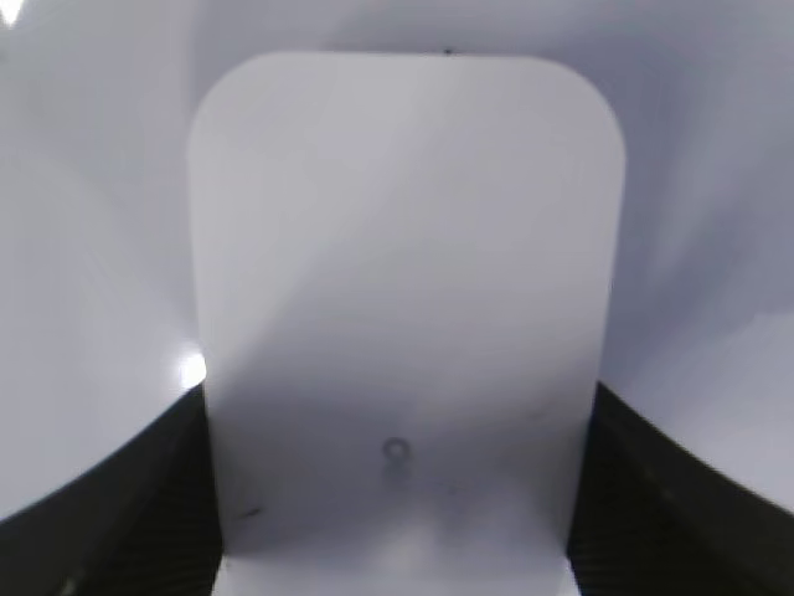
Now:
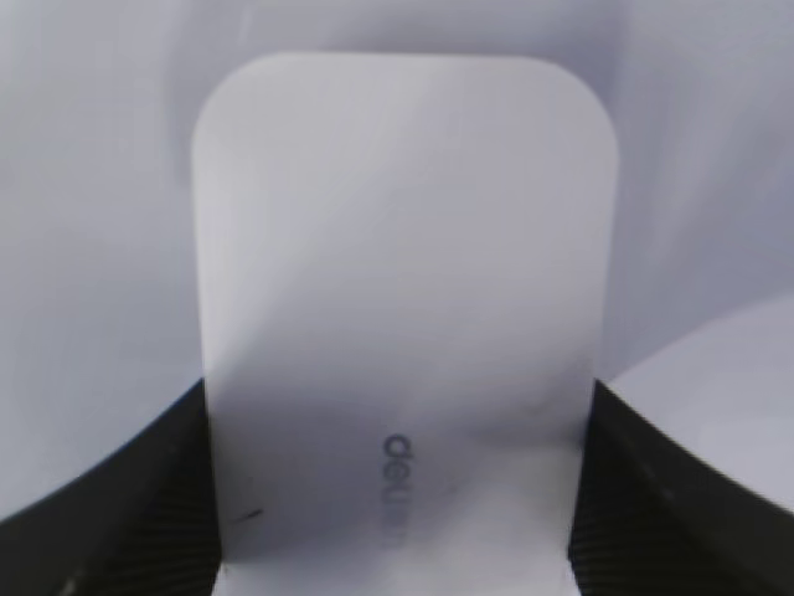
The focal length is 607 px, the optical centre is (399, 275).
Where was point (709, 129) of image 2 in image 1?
out of view
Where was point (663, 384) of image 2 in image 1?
out of view
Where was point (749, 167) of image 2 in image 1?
out of view
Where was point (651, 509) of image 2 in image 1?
on the gripper
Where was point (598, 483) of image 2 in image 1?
on the gripper
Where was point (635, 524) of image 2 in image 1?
on the gripper
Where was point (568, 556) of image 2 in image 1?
moved
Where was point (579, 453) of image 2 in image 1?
moved
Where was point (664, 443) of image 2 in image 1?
on the gripper
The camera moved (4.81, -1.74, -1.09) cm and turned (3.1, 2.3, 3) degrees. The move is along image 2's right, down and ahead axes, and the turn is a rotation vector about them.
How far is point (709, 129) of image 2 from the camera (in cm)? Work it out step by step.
In image 1: out of view, so can't triangulate
Depth ≈ 12.2 cm
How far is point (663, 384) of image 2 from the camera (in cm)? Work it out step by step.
In image 1: out of view, so can't triangulate
Depth ≈ 14.3 cm
